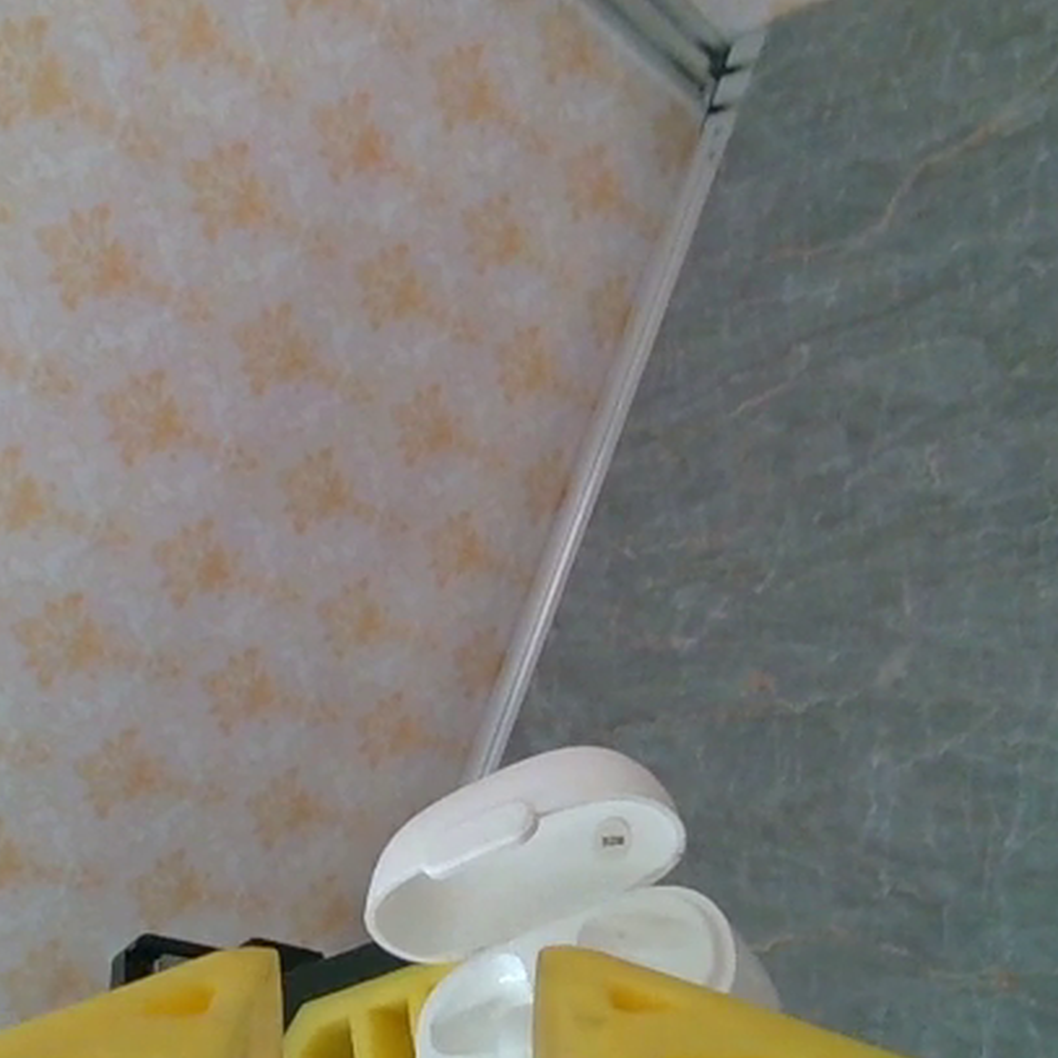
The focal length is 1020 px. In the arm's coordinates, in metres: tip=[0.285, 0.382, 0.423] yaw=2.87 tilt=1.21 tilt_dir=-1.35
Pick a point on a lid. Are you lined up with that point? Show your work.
Lid: pixel (570, 827)
Going straight down, the gripper lands: right of the picture
Error right in the picture ≈ -0.011 m
Error up in the picture ≈ 0.025 m
Picture right, in the arm's axes = (cos(yaw), sin(yaw)) = (cos(2.87), sin(2.87)) = (-0.963, 0.268)
Picture up, in the arm's axes = (-sin(yaw), cos(yaw)) = (-0.268, -0.963)
Move = error right × picture right + error up × picture up = -0.011 × (-0.963, 0.268) + 0.025 × (-0.268, -0.963) = (0.004, -0.027) m
New position = tip + move = (0.285, 0.382) + (0.004, -0.027) = (0.289, 0.355) m
Distance to move = √(0.004² + (-0.027)²) = 0.027 m
Lined up (within 0.02 m)? 0.027 ≥ 0.02, so no
